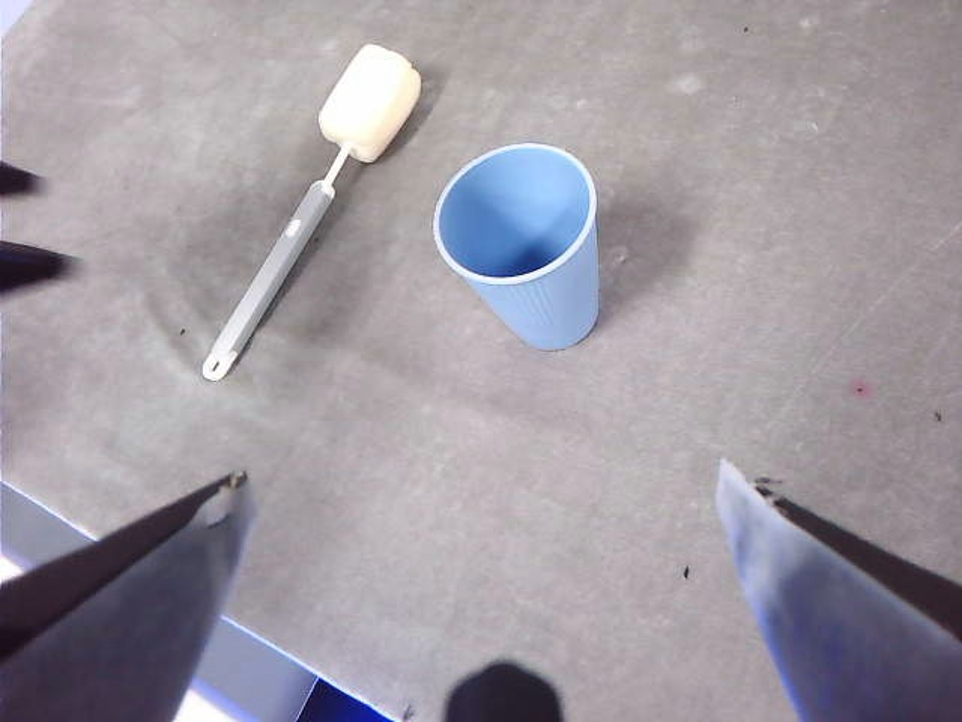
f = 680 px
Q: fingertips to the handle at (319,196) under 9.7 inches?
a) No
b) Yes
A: a)
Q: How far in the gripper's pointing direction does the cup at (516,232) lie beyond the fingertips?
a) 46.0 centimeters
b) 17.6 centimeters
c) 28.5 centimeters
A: c)
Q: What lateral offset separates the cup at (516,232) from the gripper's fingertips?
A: right: 1.5 centimeters
